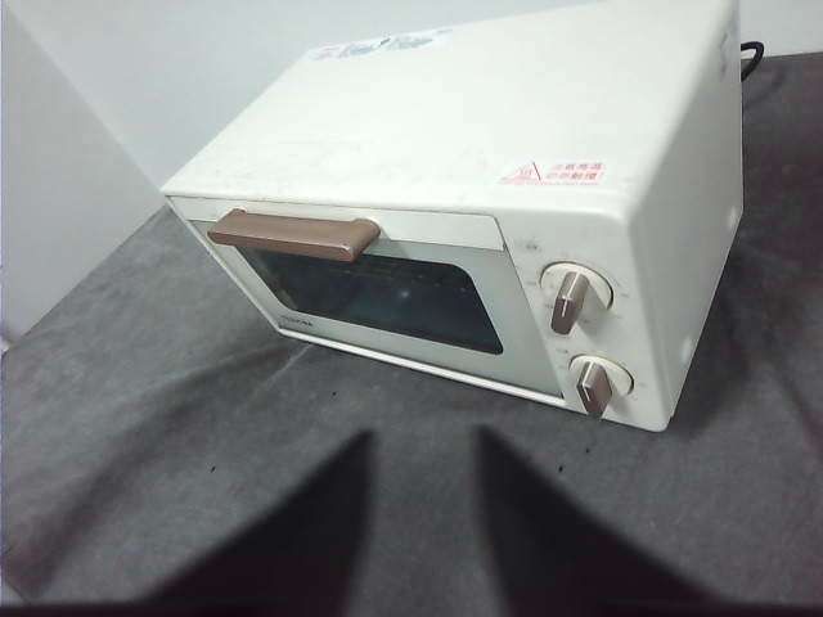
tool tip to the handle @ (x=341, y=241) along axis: 214 millimeters
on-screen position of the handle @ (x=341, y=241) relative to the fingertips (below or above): Above
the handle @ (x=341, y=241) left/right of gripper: Left
